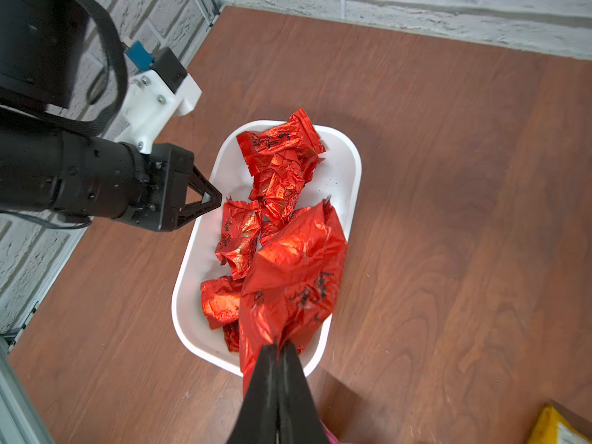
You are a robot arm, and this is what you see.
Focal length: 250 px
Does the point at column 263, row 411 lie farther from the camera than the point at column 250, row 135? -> No.
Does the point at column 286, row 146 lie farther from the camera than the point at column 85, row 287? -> No.
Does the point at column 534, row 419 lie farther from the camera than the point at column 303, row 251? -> Yes.
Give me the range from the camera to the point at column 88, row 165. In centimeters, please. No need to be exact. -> 16
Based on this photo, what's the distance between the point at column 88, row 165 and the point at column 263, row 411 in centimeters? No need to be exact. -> 18
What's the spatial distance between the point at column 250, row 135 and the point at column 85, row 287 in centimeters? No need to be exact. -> 35
